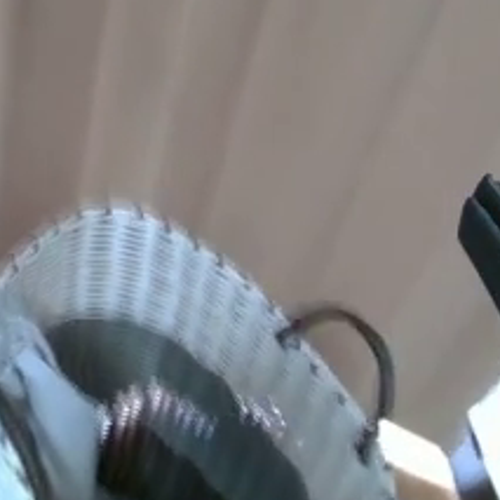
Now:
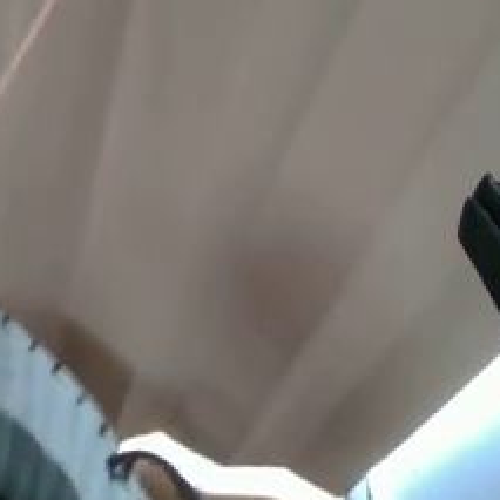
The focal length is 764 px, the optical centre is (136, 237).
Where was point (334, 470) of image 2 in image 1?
[435, 418]
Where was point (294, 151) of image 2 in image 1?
[406, 62]
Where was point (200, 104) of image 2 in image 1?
[326, 14]
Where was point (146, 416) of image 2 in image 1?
hidden
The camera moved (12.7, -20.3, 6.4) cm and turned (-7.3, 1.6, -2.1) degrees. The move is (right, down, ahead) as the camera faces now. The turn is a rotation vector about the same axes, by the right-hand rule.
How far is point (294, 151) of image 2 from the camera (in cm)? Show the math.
In image 1: (406, 62)
Lens distortion: small
With the camera's turn undone = (406, 62) rotated by (7.3, -1.6, 2.1) degrees = (400, -32)
Disparity in y = -32 - 151 = -183 px
Pixels from centre = -32 - 237 = -269 px
Depth = (focal length * move down - pixels from centre * move ahead) / disparity = (764 * (-20.3) - (-269) * 6.4) / (-183) = (-15509.2 - (-1721.6)) / (-183) = -13787.6 / (-183) = 75.3 cm
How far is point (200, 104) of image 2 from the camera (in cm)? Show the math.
In image 1: (326, 14)
Lens distortion: small
With the camera's turn undone = (326, 14) rotated by (7.3, -1.6, 2.1) degrees = (322, -87)
Disparity in y = -87 - 104 = -191 px
Pixels from centre = -87 - 237 = -324 px
Depth = (focal length * move down - pixels from centre * move ahead) / disparity = (764 * (-20.3) - (-324) * 6.4) / (-191) = (-15509.2 - (-2073.6)) / (-191) = -13435.6 / (-191) = 70.3 cm
